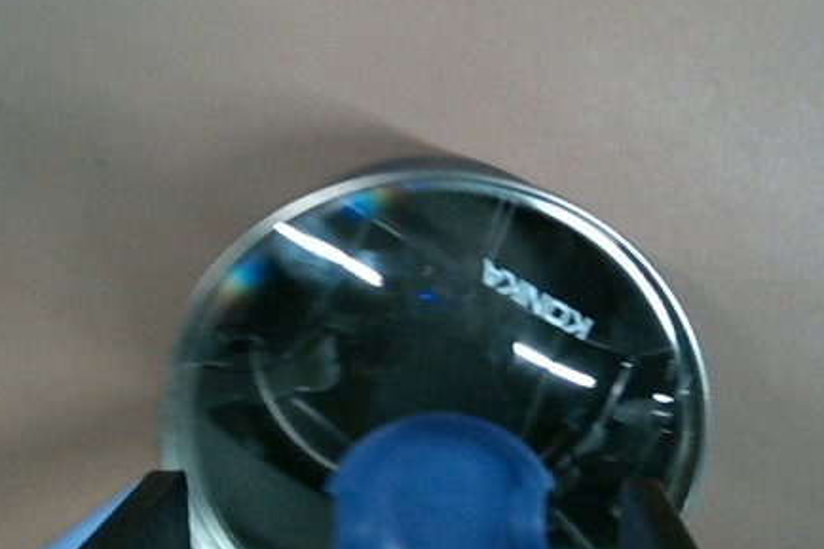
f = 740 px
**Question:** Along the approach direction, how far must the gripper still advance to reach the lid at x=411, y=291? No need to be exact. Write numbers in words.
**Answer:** seven centimetres

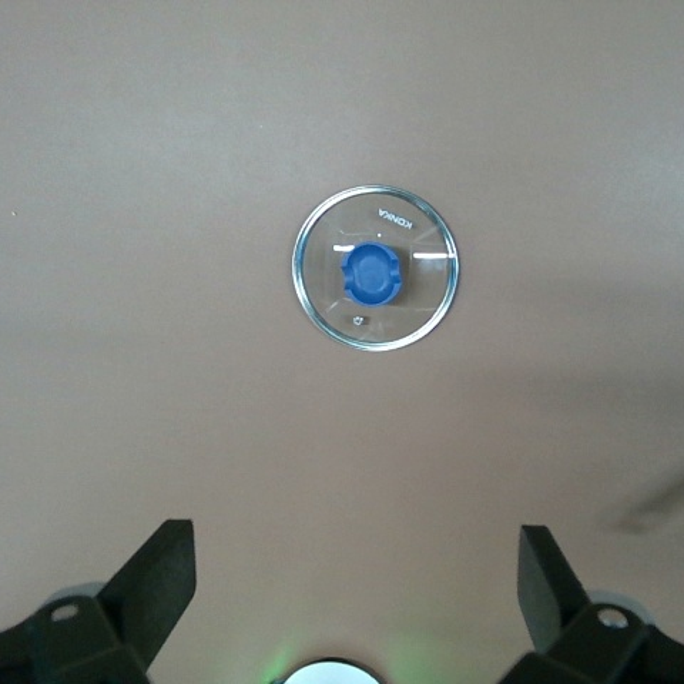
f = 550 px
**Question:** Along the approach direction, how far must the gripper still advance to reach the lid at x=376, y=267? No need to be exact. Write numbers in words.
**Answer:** thirty-seven centimetres

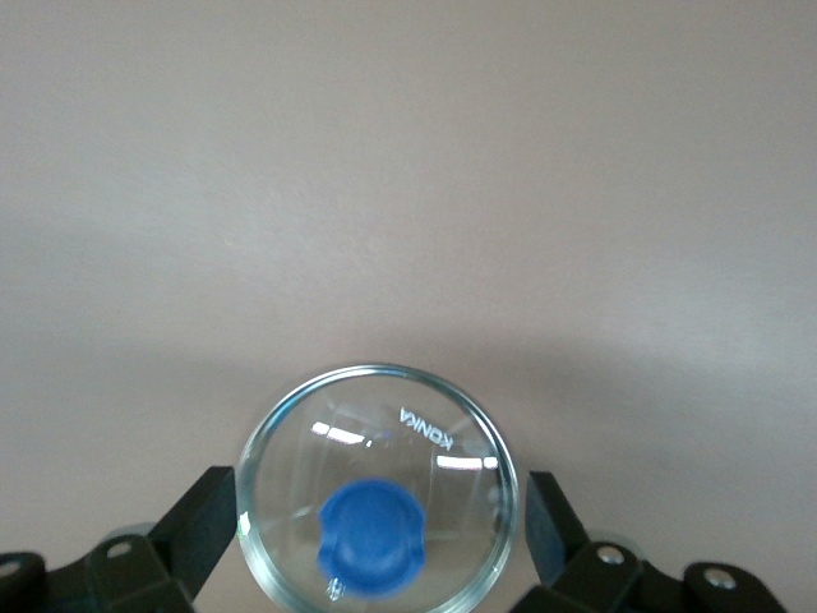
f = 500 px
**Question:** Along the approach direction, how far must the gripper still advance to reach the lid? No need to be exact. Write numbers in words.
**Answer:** nine centimetres

